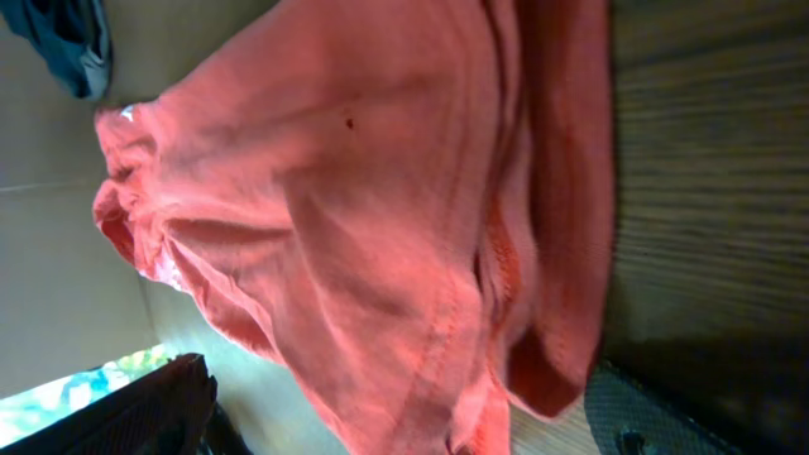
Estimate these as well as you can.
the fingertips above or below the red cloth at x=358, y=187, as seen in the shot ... below
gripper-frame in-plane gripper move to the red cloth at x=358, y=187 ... 1.3 centimetres to the left, then 3.0 centimetres up
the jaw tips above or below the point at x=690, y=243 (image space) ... below
